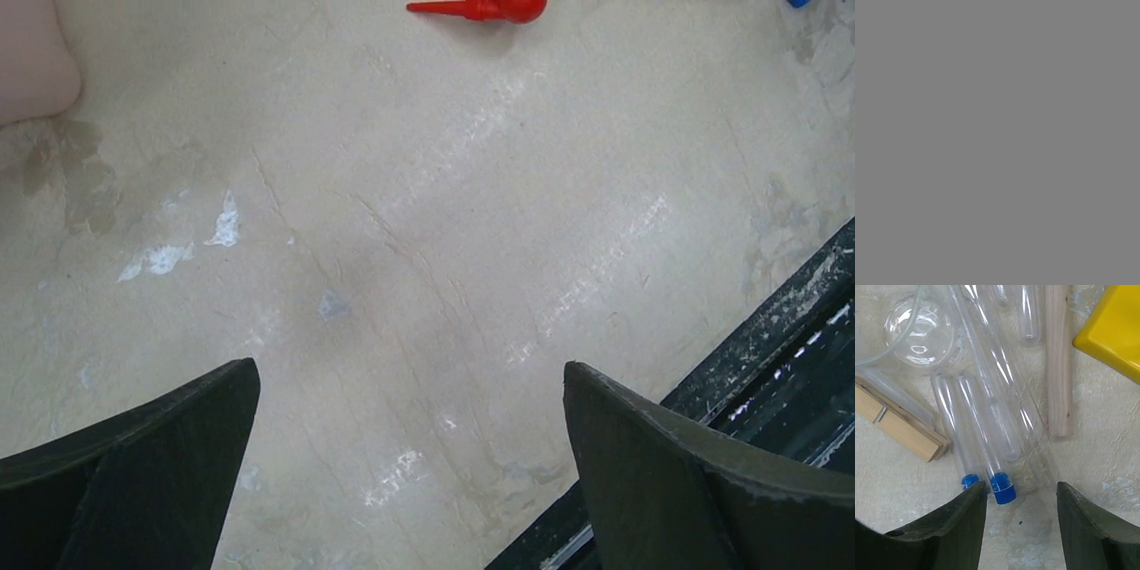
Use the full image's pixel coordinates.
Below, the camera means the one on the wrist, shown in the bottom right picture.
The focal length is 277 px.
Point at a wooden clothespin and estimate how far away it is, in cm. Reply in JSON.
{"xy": [873, 405], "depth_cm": 15.9}
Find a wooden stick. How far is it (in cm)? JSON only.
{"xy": [1059, 348], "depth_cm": 16.4}
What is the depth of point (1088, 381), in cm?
16.9
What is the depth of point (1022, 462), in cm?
17.5
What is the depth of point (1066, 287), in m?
0.160
